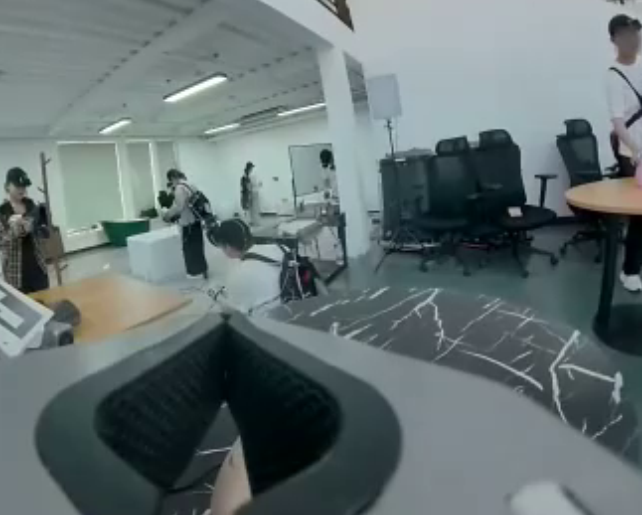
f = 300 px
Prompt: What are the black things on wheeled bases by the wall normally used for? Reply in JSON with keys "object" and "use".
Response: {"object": "office chair", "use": "sitting at a desk or table"}

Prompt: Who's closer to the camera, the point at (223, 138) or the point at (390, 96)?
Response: The point at (390, 96)

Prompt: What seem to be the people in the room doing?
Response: Working at separate stations, some wearing backpack-like gear

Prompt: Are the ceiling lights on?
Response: Yes, they are lit.

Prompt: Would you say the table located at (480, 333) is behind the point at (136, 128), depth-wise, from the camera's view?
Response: No

